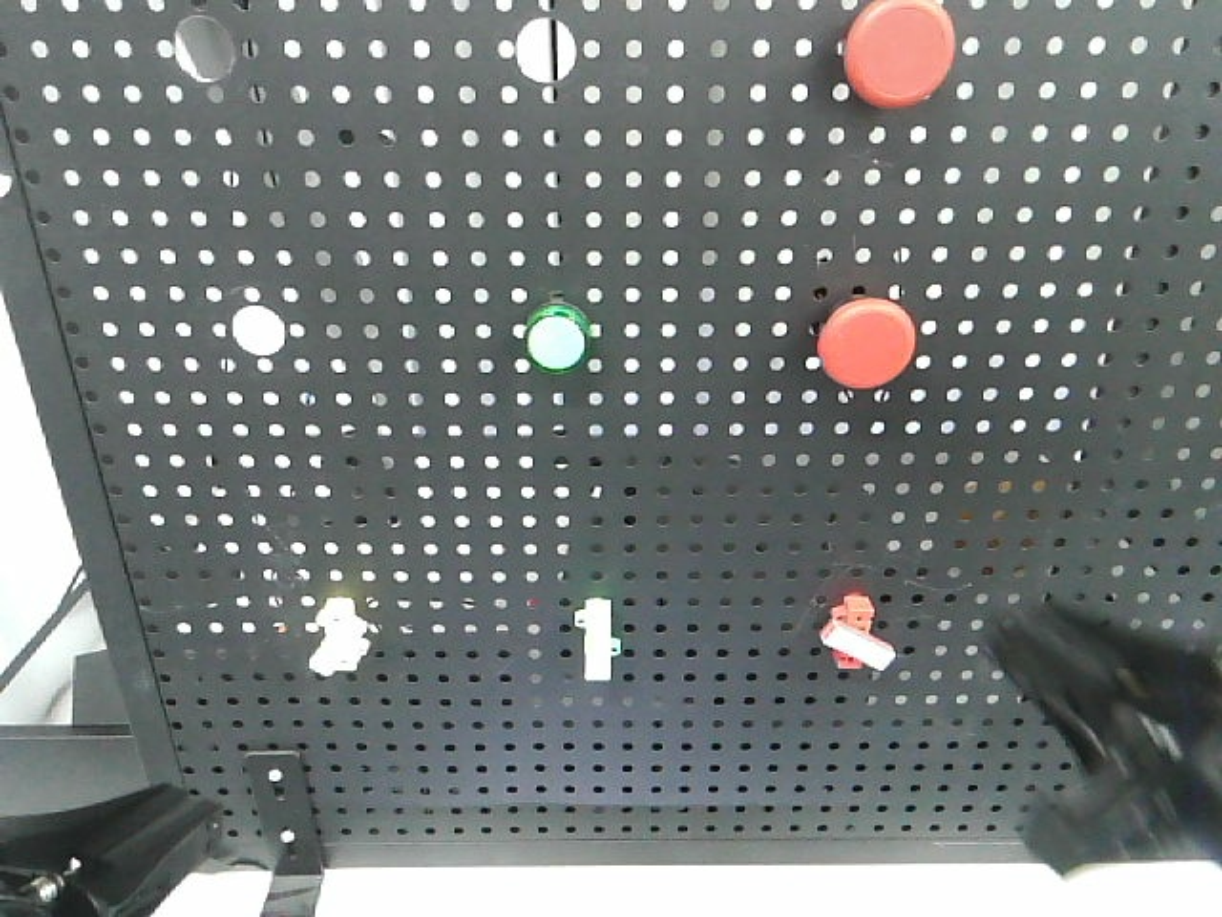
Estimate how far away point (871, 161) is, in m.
0.372
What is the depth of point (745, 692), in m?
0.488
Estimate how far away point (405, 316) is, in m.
0.394
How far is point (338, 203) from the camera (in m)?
0.375
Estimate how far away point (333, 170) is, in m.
0.371
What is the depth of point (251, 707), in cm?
49.8
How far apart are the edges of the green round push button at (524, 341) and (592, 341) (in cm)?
3.0
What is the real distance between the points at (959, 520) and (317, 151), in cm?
32.8
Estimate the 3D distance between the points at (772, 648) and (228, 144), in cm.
33.7
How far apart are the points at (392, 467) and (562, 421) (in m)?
0.081
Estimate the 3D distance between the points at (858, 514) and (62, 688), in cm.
55.4
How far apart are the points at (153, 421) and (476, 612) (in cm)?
17.2
